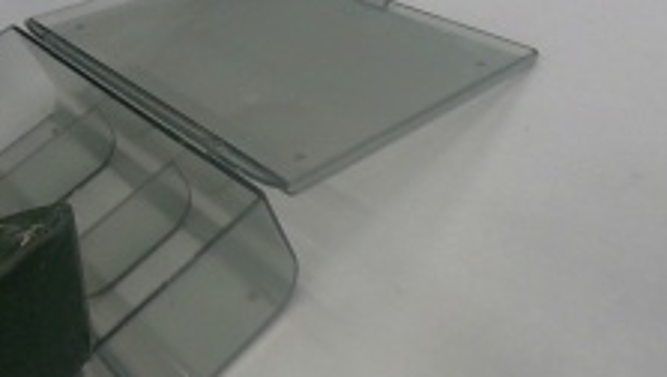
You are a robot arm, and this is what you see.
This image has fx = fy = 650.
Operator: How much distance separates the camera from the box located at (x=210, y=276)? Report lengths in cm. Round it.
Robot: Depth: 22 cm.
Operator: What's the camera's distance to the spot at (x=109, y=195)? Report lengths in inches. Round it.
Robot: It's about 10 in away.
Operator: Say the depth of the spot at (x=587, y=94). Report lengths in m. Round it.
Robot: Somewhere near 0.23 m.
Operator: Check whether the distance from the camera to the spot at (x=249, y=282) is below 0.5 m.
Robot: yes
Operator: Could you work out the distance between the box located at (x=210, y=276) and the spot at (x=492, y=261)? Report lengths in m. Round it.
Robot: My estimate is 0.09 m.
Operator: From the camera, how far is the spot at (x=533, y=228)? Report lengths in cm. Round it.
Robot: Approximately 20 cm.
